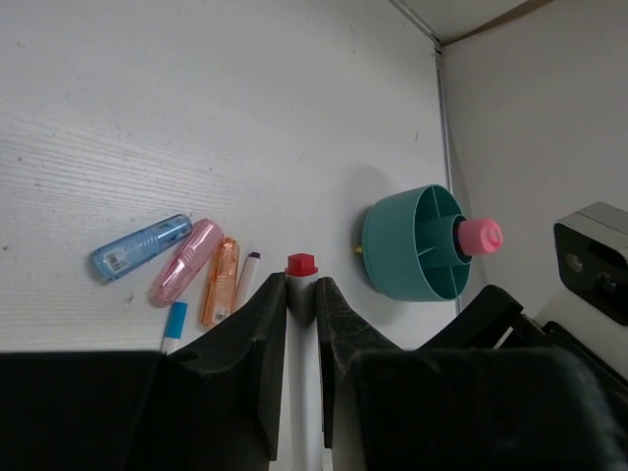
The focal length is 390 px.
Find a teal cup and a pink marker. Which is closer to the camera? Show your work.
Teal cup: at (413, 259), depth ≈ 43.7 cm
Pink marker: at (199, 247), depth ≈ 33.8 cm
Comparison: 33.8 < 43.7
Answer: pink marker
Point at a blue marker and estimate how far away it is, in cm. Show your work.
Location: (116, 259)
Edges: (95, 269), (191, 225)
Span in pixels = √((191 - 95)² + (269 - 225)²) = 106 px
True span ≈ 8.4 cm
Distance from the camera = focal length × true span / span in pixels = 390 × 8.4 / 106 = 30.9 cm
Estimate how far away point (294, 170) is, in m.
0.448
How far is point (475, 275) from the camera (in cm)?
74.2
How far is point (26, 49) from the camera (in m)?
0.276
